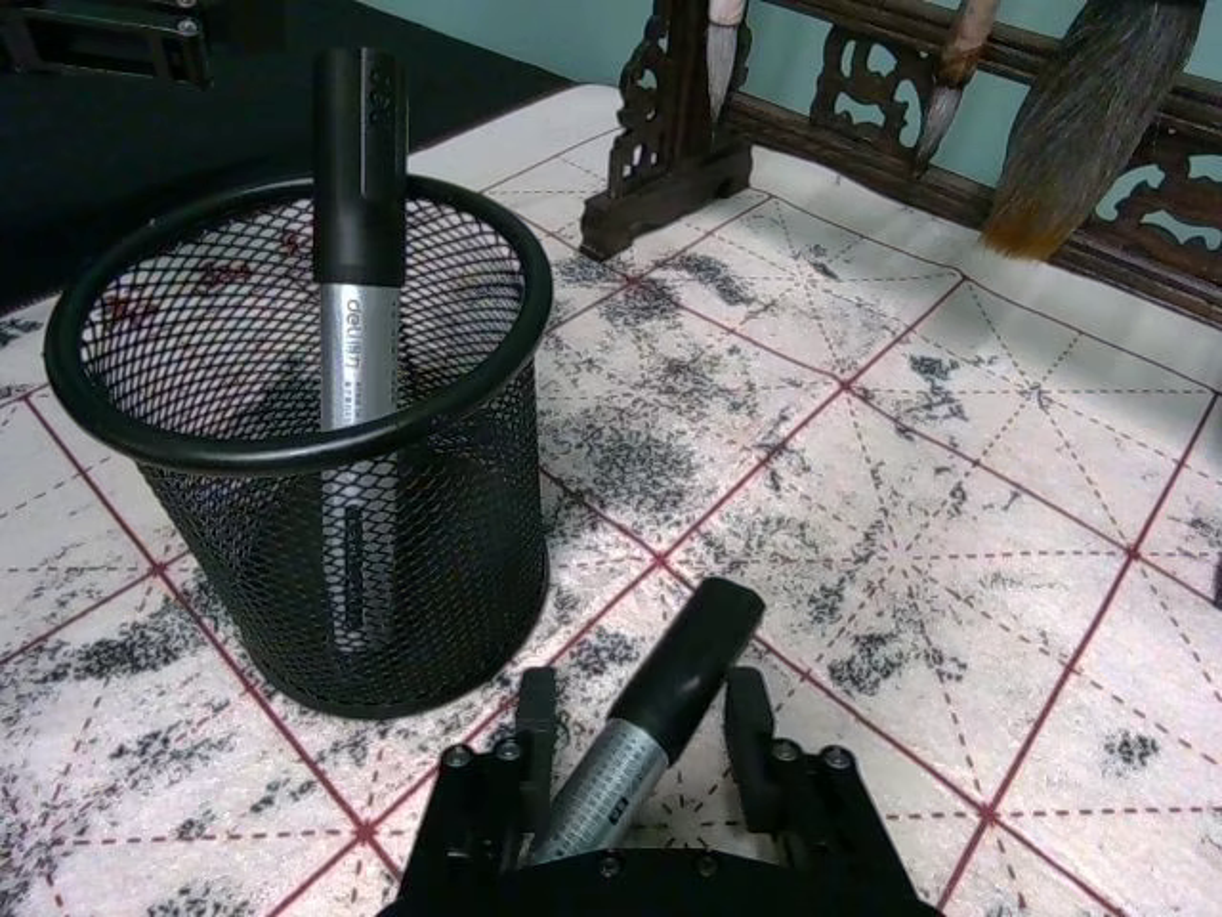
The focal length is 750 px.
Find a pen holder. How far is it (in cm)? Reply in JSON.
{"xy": [184, 339], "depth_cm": 17.1}
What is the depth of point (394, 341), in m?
0.161
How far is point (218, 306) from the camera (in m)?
0.175
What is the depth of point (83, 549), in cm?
21.5
